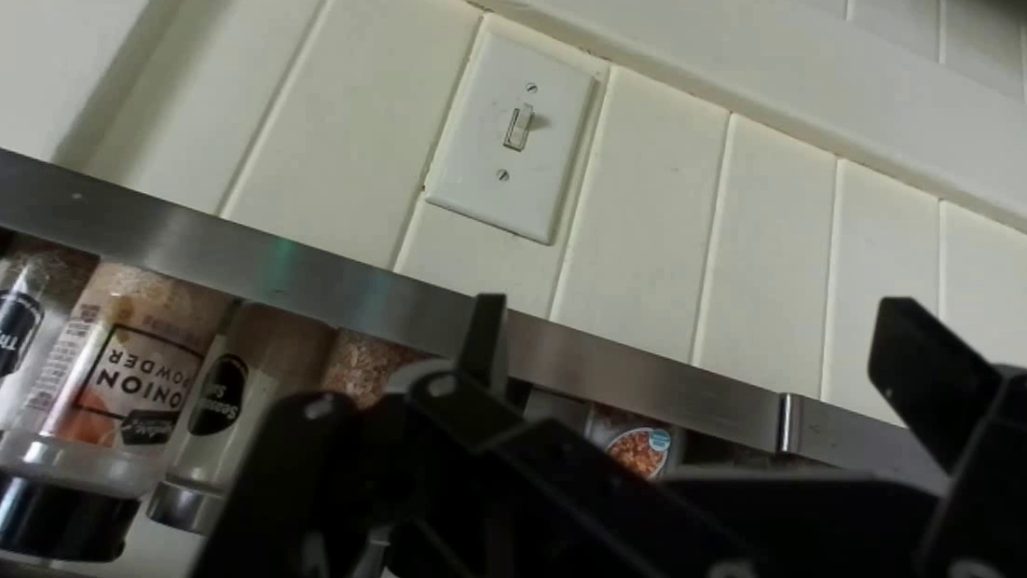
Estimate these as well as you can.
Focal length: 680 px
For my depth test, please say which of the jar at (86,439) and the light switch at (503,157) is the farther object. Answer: light switch
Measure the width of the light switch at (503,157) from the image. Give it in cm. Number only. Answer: 7.0
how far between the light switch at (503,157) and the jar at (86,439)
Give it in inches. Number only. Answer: 8.9
